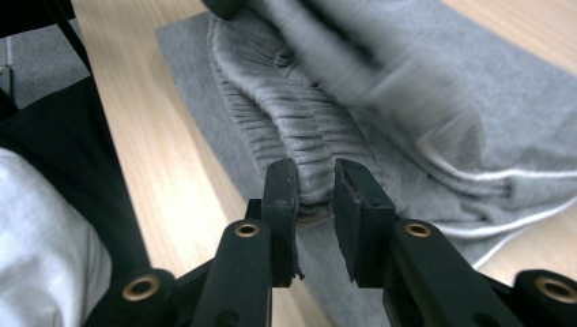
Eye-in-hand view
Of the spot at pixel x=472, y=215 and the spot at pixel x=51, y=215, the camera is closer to the spot at pixel x=472, y=215.
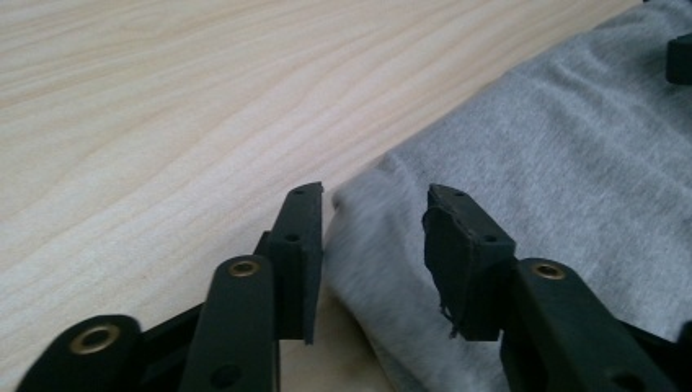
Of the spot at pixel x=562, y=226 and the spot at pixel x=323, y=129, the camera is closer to the spot at pixel x=562, y=226.
